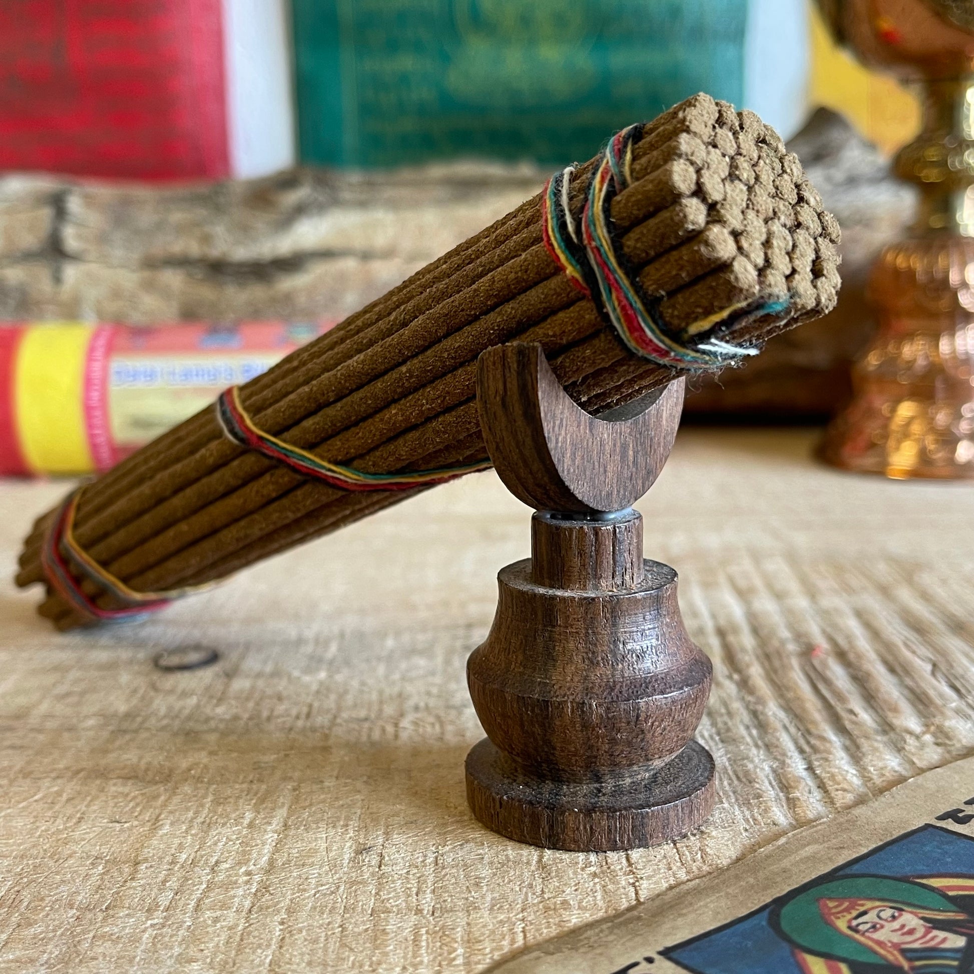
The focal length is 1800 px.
I need the length of the carved wooden stand.

roughly 2.3 inches

Can you tell how far the bundle of incense stick at <432, 346> is from the camera?

roughly 8.4 inches

Quick check: width of the carved wooden stand?

roughly 1.0 inches

width of the bundle of incense stick at <432, 346>?

roughly 0.9 inches

In the actual world, the bundle of incense stick at <432, 346> is how far from the carved wooden stand at <583, 628>?

roughly 1.5 inches

